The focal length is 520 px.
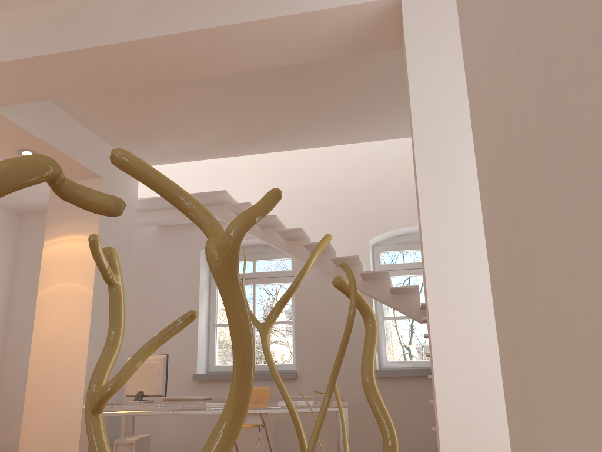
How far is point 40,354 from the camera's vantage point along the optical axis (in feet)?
16.7

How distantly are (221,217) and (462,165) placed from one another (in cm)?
424

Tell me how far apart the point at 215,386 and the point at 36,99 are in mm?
4087

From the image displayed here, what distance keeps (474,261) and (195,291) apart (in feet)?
16.7

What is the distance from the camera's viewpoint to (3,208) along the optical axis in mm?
7595

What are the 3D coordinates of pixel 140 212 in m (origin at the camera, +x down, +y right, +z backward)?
(-0.17, -2.06, -6.71)

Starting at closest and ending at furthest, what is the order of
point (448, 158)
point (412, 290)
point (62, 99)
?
point (448, 158)
point (62, 99)
point (412, 290)

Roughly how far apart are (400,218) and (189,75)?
12.3ft

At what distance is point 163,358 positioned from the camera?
190 inches

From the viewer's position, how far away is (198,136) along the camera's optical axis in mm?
5493

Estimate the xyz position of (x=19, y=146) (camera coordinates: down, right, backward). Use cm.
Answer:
(-72, -255, -472)

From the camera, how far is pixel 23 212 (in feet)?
25.6

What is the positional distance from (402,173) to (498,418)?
4.80 m

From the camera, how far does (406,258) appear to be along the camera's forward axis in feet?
28.2

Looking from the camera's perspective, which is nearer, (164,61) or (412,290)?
(164,61)

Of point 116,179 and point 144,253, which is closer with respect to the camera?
point 116,179

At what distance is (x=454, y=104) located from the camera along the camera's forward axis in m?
2.70

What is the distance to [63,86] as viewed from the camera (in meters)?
3.77

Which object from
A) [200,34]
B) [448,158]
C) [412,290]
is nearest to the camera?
[448,158]

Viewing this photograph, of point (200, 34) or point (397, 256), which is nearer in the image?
point (200, 34)

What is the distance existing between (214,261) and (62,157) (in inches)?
204

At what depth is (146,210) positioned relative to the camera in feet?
21.8

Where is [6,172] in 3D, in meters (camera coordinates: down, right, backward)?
(-0.03, -0.14, -0.25)
